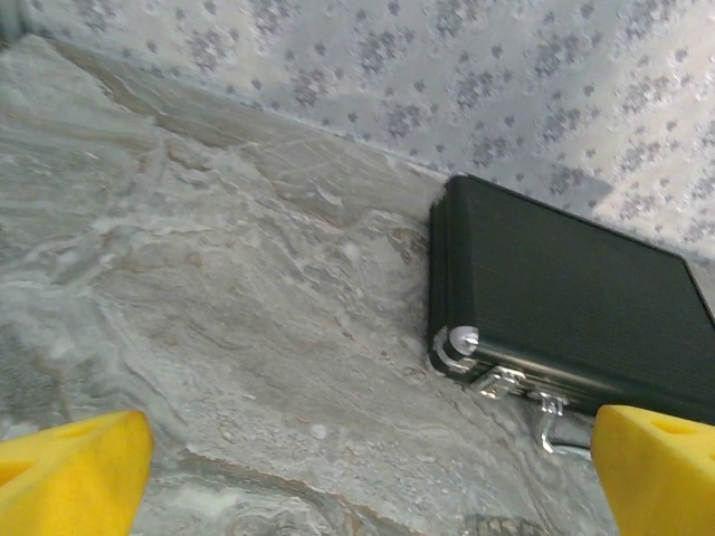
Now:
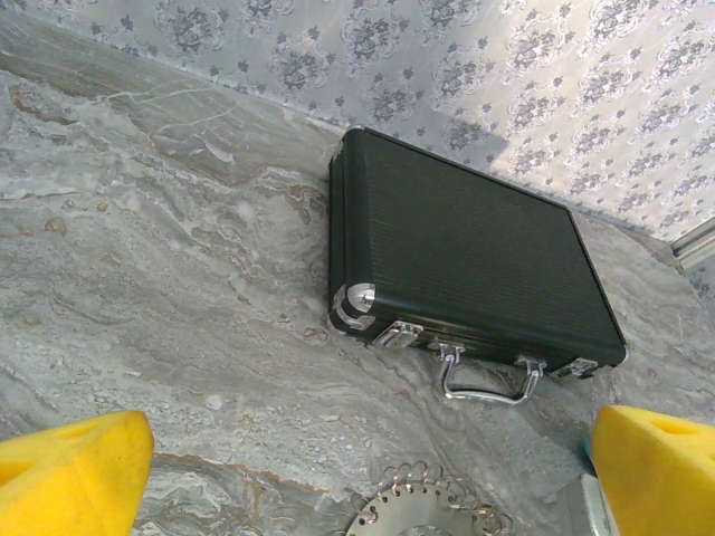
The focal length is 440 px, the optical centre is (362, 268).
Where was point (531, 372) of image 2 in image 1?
hidden
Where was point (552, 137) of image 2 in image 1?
[663, 182]
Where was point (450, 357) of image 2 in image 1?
[552, 409]
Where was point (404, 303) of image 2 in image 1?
[506, 349]
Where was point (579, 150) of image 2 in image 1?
[695, 195]
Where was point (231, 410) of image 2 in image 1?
[334, 441]
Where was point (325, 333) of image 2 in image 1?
[423, 373]
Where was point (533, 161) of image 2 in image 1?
[641, 206]
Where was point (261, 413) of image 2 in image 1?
[361, 447]
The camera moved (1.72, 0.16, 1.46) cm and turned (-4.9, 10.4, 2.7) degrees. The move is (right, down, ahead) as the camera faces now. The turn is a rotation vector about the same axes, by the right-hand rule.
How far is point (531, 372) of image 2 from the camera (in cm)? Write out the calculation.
In image 1: hidden, so can't triangulate
Depth: about 39.7 cm
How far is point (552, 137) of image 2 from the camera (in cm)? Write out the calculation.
In image 1: (663, 182)
Lens distortion: small
With the camera's turn undone = (663, 182) rotated by (4.9, -10.4, -2.7) degrees = (558, 141)
Shift in x = 558 - 552 = 6 px, too small to triangulate
Depth: about 60.0 cm
